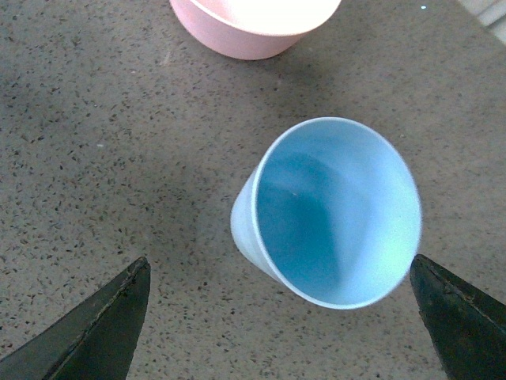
> What's the left-right, up-down, front-back correction to get the jaws on the pink bowl at (243, 29)?
A: 1.4 centimetres to the left; 6.2 centimetres down; 11.4 centimetres forward
B: 1.4 centimetres to the left; 6.2 centimetres up; 11.4 centimetres forward
B
